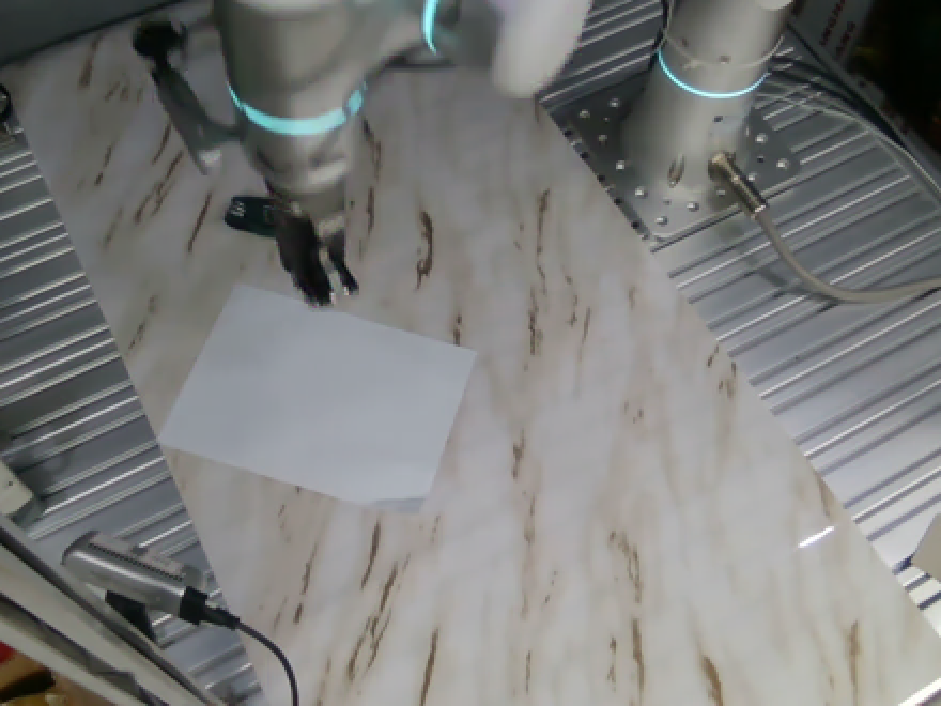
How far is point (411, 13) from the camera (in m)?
0.682
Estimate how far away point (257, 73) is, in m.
0.670
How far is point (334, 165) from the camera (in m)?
0.767
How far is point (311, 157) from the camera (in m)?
0.745
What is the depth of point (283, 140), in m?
0.728
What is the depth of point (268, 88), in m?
0.678
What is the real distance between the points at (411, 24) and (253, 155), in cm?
16.3
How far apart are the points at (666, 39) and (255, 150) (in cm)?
53.3
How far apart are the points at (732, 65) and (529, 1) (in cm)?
46.2
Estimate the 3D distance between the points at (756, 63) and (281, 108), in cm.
58.0
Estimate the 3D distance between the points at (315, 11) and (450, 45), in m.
0.112
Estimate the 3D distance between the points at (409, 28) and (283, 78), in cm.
9.8
